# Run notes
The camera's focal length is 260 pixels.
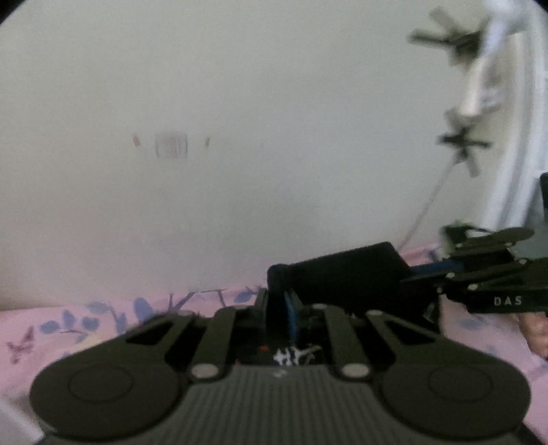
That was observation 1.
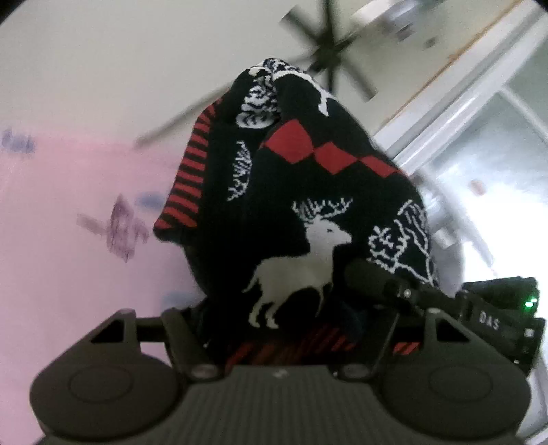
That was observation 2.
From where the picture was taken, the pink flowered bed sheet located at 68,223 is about 146mm away.
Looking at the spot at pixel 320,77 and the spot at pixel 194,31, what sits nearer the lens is the spot at pixel 194,31.
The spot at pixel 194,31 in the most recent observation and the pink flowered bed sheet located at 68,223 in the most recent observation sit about 195mm from each other.
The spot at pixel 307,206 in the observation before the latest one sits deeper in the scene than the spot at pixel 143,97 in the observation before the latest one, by 138mm.
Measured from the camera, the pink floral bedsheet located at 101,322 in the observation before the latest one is 251mm away.
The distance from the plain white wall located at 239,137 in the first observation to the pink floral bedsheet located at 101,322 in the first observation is 283mm.
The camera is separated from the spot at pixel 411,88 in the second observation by 364mm.
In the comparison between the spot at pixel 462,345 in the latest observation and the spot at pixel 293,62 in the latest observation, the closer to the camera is the spot at pixel 462,345 in the latest observation.
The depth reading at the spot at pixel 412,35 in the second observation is 254mm.
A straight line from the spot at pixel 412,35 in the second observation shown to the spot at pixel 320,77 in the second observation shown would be 179mm long.
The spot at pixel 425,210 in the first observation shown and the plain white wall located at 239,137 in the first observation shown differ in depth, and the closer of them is the plain white wall located at 239,137 in the first observation shown.
